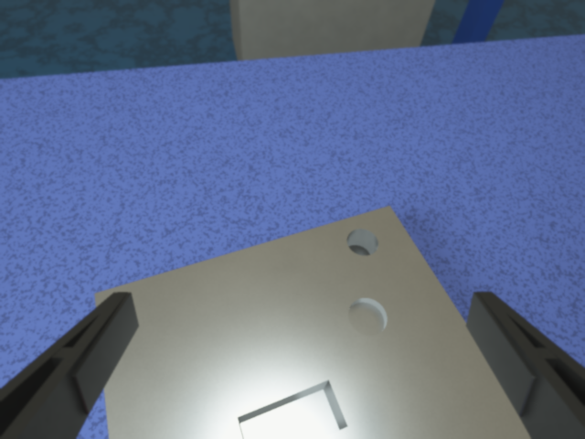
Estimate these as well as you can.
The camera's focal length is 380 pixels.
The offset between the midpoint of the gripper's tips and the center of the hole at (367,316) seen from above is 4.0 centimeters.
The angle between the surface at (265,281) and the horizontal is 0 deg.
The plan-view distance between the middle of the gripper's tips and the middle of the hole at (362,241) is 7.0 centimeters.
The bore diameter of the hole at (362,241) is 1.5 centimeters.
